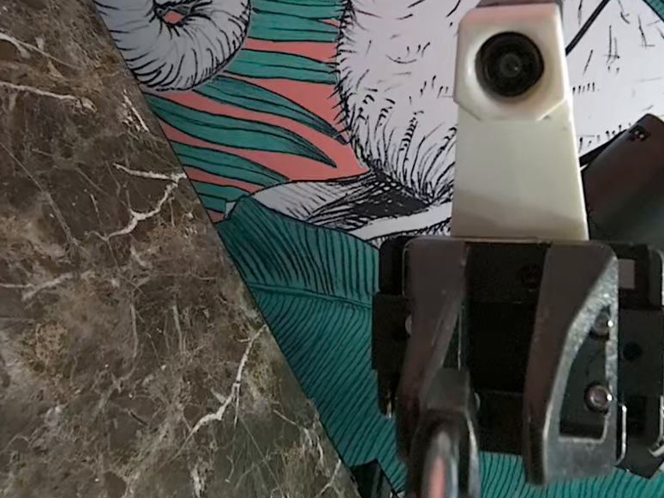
Q: closest to cam between pixel (x=441, y=254) and pixel (x=173, y=123)? Reply in plain English.
A: It looks like pixel (x=441, y=254) is nearer.
Q: Say how much deeper pixel (x=499, y=484) sits than pixel (x=546, y=44). Reply in plain English.
A: Estimated 592 mm.
Q: Is pixel (x=538, y=433) more distant from the camera than 50 mm?
A: Yes.
Q: What depth does the camera see pixel (x=99, y=39) at? Reply in plain English.
A: Its depth is about 615 mm.
Q: What's the distance to pixel (x=278, y=12) from the camera position? Reply in plain English.
A: I'd say 682 mm.
Q: Tell me the distance between pixel (x=538, y=433) and pixel (x=173, y=123). Reply in plain English.
A: approx 677 mm
